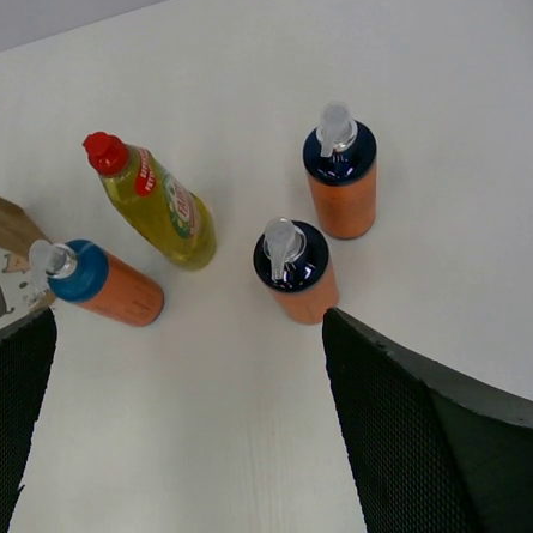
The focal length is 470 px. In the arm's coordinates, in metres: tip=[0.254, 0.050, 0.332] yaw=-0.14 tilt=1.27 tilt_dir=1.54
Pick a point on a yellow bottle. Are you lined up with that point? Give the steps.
Yellow bottle: at (152, 200)
Spot straight below the gripper: (305, 392)
Error right in the picture ~ -0.096 m
Error up in the picture ~ 0.143 m
Picture right, in the arm's axes = (cos(yaw), sin(yaw)) = (cos(-0.14), sin(-0.14)) = (0.990, -0.140)
Picture up, in the arm's axes = (-sin(yaw), cos(yaw)) = (0.140, 0.990)
Move = error right * picture right + error up * picture up = -0.096 * (0.990, -0.140) + 0.143 * (0.140, 0.990) = (-0.075, 0.155) m
Target = tip + move = (0.254, 0.050) + (-0.075, 0.155) = (0.179, 0.205) m
Distance to move = sqrt((-0.075)**2 + 0.155**2) = 0.172 m
Lined up (within 0.02 m)? 0.172 >= 0.02, so no
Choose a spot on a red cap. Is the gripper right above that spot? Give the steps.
Red cap: at (107, 150)
Spot straight below the gripper: (305, 392)
Error right in the picture ~ -0.107 m
Error up in the picture ~ 0.157 m
Picture right, in the arm's axes = (cos(yaw), sin(yaw)) = (cos(-0.14), sin(-0.14)) = (0.990, -0.140)
Picture up, in the arm's axes = (-sin(yaw), cos(yaw)) = (0.140, 0.990)
Move = error right * picture right + error up * picture up = -0.107 * (0.990, -0.140) + 0.157 * (0.140, 0.990) = (-0.084, 0.170) m
Target = tip + move = (0.254, 0.050) + (-0.084, 0.170) = (0.170, 0.220) m
Distance to move = sqrt((-0.084)**2 + 0.170**2) = 0.190 m
Lined up (within 0.02 m)? 0.190 >= 0.02, so no
